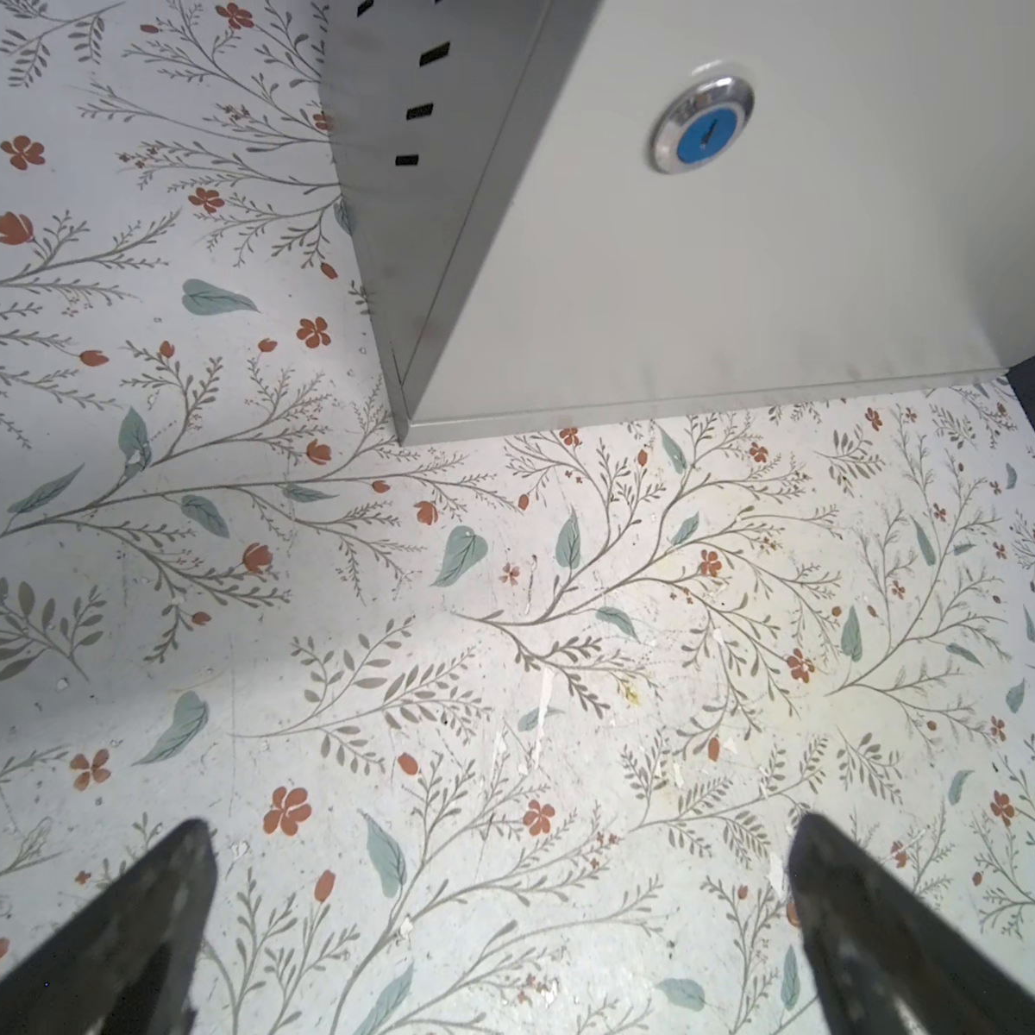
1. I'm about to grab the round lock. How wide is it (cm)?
Around 1.9 centimeters
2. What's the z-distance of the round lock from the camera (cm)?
Around 14.7 centimeters
